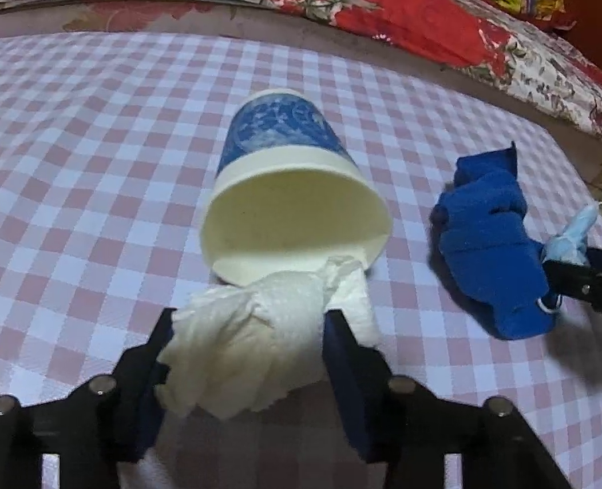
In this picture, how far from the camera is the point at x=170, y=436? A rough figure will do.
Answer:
107 mm
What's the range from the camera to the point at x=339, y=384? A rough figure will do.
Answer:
97 mm
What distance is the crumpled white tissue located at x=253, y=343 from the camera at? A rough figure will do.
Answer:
104 mm
